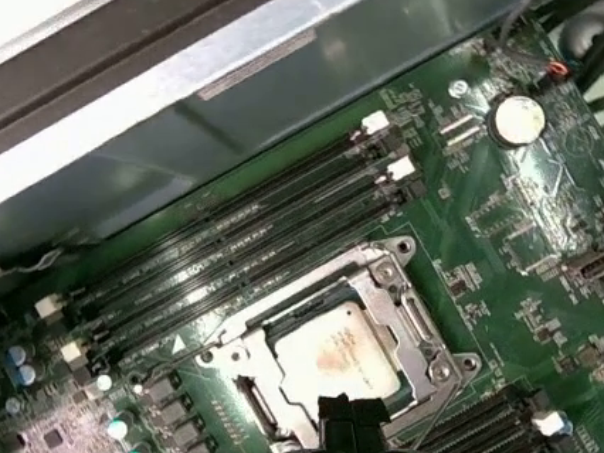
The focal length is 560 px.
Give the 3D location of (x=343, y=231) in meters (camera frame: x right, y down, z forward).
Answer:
(0.017, 0.002, 0.230)

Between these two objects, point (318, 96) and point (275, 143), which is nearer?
point (318, 96)

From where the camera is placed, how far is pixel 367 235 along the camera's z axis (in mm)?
234

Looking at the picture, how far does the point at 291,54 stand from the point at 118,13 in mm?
55

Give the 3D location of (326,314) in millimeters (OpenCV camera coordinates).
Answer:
(10, 35, 227)

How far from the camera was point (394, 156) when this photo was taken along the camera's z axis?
0.225m

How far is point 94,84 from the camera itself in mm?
86

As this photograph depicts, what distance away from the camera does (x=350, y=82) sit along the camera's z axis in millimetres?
202

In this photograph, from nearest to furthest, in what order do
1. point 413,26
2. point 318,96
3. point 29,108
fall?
point 29,108, point 413,26, point 318,96

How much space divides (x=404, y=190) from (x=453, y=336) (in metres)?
0.066

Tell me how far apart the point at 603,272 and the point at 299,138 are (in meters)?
0.132

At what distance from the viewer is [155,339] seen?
0.237 m

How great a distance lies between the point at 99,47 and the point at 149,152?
68 mm

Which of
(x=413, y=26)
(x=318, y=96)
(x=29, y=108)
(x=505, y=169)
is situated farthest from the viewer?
(x=505, y=169)

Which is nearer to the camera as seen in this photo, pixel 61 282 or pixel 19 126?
pixel 19 126

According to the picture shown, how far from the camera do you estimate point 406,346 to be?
22.7 centimetres

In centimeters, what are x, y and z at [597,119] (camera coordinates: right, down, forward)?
(13.2, -4.8, 24.3)

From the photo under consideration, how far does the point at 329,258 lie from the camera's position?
0.234m

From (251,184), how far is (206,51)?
148mm

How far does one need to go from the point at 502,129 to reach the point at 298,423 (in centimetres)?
14.6

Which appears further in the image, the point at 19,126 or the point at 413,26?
the point at 413,26

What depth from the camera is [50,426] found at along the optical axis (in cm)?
24.2

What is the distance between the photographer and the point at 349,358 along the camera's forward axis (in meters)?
0.227
